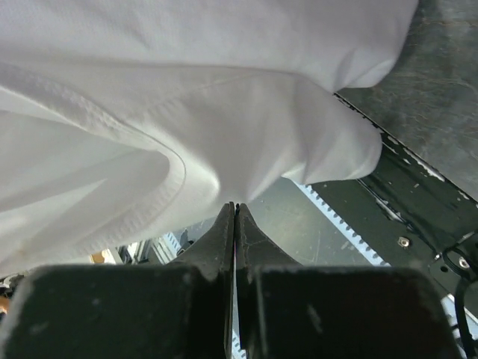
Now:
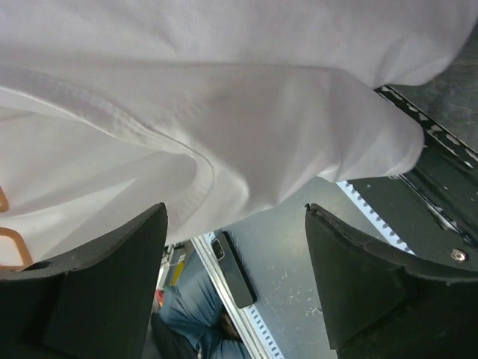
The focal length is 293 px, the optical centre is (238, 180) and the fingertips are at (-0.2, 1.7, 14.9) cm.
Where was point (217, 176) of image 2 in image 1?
[188, 172]
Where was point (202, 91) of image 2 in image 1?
[174, 89]
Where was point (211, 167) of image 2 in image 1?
[183, 163]
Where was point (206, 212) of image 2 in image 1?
[178, 207]
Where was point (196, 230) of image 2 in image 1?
[168, 225]
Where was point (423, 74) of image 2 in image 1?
[373, 77]
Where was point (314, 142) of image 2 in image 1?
[280, 141]
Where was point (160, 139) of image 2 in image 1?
[132, 134]
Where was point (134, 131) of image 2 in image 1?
[106, 125]
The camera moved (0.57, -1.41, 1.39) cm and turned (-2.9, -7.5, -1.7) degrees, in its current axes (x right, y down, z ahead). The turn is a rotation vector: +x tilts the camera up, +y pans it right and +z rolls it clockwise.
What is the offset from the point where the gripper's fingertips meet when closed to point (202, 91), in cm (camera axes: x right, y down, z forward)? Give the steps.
Match in image 1: (174, 89)
Lens distortion: small
Corrected for the turn = (174, 89) rotated by (2.9, 7.5, 1.7) degrees = (215, 73)
Disparity in y = 73 - 91 = -18 px
Pixels from centre = 73 - 180 = -107 px
Depth = (focal length * move down - pixels from centre * move ahead) / disparity = (293 * (-1.41) - (-107) * 1.39) / (-18) = (-413.13 - (-148.73)) / (-18) = -264.4 / (-18) = 14.7 cm
Right of the camera = (x - centre x) * depth / focal length = (202 - 238) * 14.7 / 293 = -1.8 cm
Down from the camera = (y - centre y) * depth / focal length = (91 - 180) * 14.7 / 293 = -4.5 cm
From the fingertips = (right, down, depth) - fingertips = (-1.8, -4.5, 14.7) - (-0.2, 1.7, 14.9) = (-1.6, -6.2, -0.2) cm
Between the fingers? no
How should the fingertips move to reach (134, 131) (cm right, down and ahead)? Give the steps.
Match in image 1: (106, 125)
Lens distortion: small
Corrected for the turn = (106, 125) rotated by (2.9, 7.5, 1.7) degrees = (150, 109)
Disparity in y = 109 - 131 = -22 px
Pixels from centre = 109 - 180 = -71 px
Depth = (focal length * move down - pixels from centre * move ahead) / disparity = (293 * (-1.41) - (-71) * 1.39) / (-22) = (-413.13 - (-98.69)) / (-22) = -314.44 / (-22) = 14.3 cm
Right of the camera = (x - centre x) * depth / focal length = (134 - 238) * 14.3 / 293 = -5.1 cm
Down from the camera = (y - centre y) * depth / focal length = (131 - 180) * 14.3 / 293 = -2.4 cm
From the fingertips = (right, down, depth) - fingertips = (-5.1, -2.4, 14.3) - (-0.2, 1.7, 14.9) = (-4.9, -4.1, -0.6) cm
Between the fingers? no
